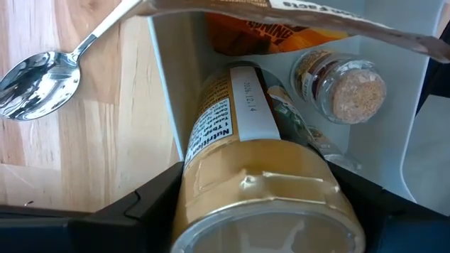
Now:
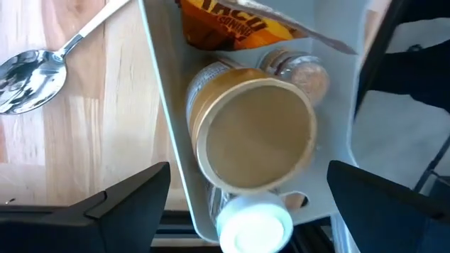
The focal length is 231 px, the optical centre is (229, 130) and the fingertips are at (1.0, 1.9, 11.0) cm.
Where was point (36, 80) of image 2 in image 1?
[46, 86]
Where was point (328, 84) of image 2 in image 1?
[384, 95]
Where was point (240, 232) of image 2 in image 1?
out of view
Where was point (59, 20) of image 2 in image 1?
[73, 19]
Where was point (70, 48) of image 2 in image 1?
[84, 48]
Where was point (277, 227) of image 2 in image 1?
out of view
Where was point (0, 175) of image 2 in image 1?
[19, 178]
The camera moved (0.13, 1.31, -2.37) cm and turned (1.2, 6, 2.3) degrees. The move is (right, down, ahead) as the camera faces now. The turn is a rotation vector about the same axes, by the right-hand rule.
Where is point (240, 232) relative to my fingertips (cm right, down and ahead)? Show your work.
In image 1: out of view, so can't triangulate
Estimated depth ≈ 12.8 cm
Right of the camera = (x - centre x) * depth / focal length = (240 - 229) * 12.8 / 231 = 0.6 cm
Down from the camera = (y - centre y) * depth / focal length = (232 - 130) * 12.8 / 231 = 5.7 cm
From the fingertips = (right, down, depth) - fingertips = (0.6, 5.7, 12.8) - (1.0, 1.9, 11.0) = (-0.4, 3.8, 1.8) cm
Is that point where the fingertips would close? no
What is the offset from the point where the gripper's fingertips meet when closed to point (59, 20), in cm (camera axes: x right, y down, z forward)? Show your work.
In image 1: (73, 19)
Lens distortion: small
Corrected for the turn = (73, 19) rotated by (-1.2, -6, -2.3) degrees = (32, 23)
Parallax in x = 32 - 59 = -27 px
Pixels from centre = 32 - 229 = -197 px
Depth = (focal length * move right - pixels from centre * move ahead) / parallax = (231 * 0.13 - (-197) * (-2.37)) / (-27) = (30.03 - 466.89) / (-27) = -436.86 / (-27) = 16.2 cm
Right of the camera ≈ -12.1 cm
Down from the camera ≈ -7.8 cm
From the fingertips = (right, down, depth) - fingertips = (-12.1, -7.8, 16.2) - (1.0, 1.9, 11.0) = (-13.1, -9.7, 5.2) cm
Is that point where the fingertips would close? no
